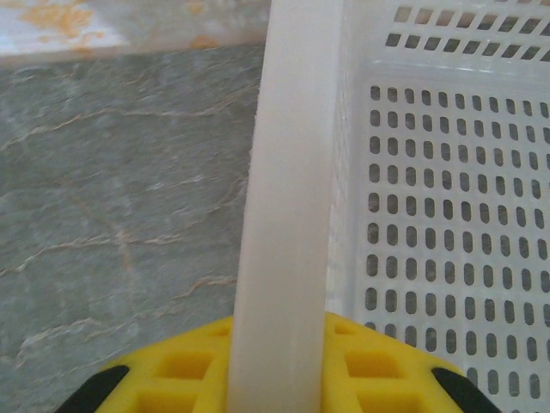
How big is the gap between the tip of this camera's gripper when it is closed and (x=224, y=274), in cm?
7.7

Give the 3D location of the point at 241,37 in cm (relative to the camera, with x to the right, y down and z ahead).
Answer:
(-2.2, -9.7, 19.4)

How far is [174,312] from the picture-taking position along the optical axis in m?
0.161

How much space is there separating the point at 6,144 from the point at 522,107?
279 millimetres

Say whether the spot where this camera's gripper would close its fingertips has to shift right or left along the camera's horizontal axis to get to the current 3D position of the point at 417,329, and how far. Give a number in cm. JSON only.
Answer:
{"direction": "right", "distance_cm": 6.4}

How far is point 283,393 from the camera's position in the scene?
6.1 centimetres

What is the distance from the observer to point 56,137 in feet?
0.592

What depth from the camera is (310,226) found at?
0.223 feet

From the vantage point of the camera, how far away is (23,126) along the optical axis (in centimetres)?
18.2

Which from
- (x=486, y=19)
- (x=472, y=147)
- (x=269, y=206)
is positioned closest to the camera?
(x=269, y=206)

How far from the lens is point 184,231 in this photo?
170 mm

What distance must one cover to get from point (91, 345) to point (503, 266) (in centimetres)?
20.1

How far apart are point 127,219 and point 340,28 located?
13.9cm

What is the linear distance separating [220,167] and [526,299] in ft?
0.538

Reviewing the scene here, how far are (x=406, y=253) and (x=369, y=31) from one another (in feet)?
0.362

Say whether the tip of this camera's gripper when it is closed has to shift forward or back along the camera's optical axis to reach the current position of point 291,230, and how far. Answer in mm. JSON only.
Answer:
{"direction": "back", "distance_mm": 26}

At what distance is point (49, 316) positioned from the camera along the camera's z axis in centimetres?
15.9

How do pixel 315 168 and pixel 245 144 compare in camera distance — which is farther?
pixel 245 144

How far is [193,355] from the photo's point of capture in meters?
0.071

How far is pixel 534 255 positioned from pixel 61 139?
0.251m

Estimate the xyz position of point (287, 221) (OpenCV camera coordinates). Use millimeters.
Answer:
(2, 4, 68)

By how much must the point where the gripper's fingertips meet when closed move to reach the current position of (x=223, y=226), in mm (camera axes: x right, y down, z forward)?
(-29, -24, 78)

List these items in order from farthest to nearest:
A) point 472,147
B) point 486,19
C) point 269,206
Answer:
point 472,147, point 486,19, point 269,206

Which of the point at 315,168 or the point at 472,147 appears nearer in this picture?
the point at 315,168

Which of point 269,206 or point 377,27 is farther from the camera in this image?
point 377,27

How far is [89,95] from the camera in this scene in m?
0.187

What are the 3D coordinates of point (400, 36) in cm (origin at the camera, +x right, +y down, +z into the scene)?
(6.1, -8.4, 16.7)
